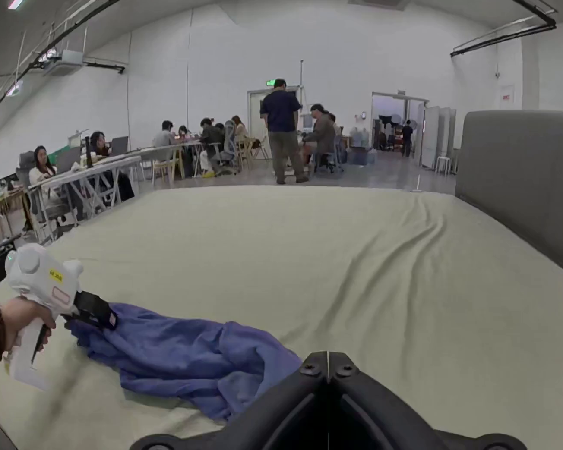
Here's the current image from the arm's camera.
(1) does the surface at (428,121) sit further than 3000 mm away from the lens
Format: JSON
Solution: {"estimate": true}
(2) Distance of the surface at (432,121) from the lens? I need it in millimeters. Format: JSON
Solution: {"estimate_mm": 5401}
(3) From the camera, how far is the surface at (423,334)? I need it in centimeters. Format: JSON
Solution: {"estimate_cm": 32.2}
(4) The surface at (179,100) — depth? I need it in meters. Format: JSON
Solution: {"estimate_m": 6.819}
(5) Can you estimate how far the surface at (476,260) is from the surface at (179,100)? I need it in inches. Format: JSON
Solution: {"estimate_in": 330.7}
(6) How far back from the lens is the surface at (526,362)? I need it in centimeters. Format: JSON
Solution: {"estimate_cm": 20.4}
